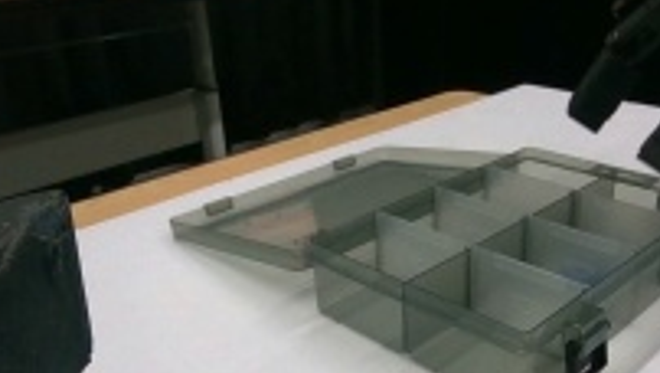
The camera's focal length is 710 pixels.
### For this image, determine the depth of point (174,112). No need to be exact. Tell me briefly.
Roughly 71 in from the viewpoint.

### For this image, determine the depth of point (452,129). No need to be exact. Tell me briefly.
Roughly 27 in from the viewpoint.

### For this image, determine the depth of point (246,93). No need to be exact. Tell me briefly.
Roughly 82 in from the viewpoint.

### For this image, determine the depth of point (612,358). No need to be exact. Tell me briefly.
Roughly 12 in from the viewpoint.

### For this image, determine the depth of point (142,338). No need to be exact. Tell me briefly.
Roughly 14 in from the viewpoint.

